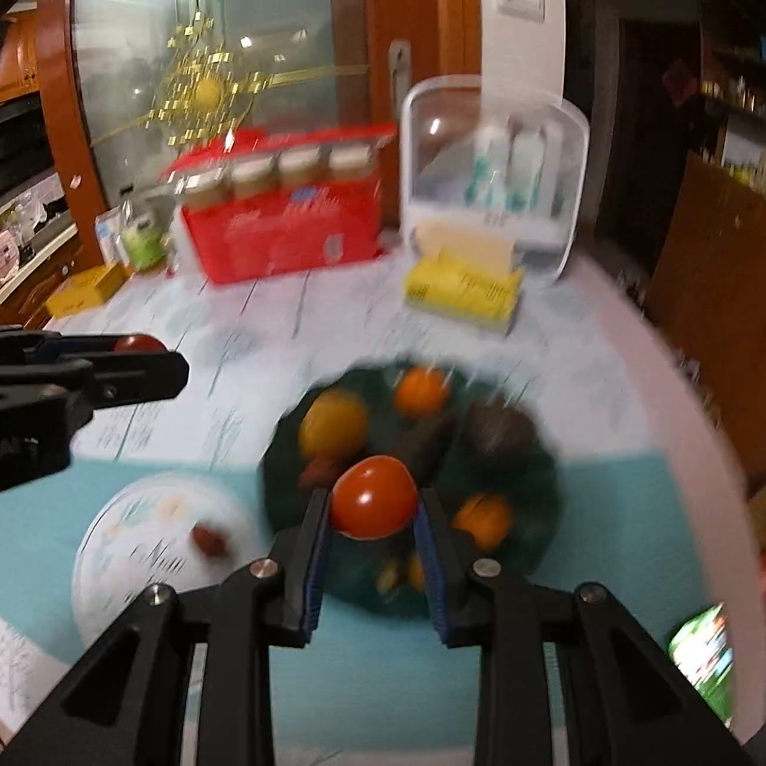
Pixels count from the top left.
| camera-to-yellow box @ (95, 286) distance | 50.4 centimetres |
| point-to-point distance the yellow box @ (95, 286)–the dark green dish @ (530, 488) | 75.3 centimetres |
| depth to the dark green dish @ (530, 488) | 25.9 centimetres |
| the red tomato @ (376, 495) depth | 10.5 centimetres |
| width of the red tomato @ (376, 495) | 2.7 centimetres |
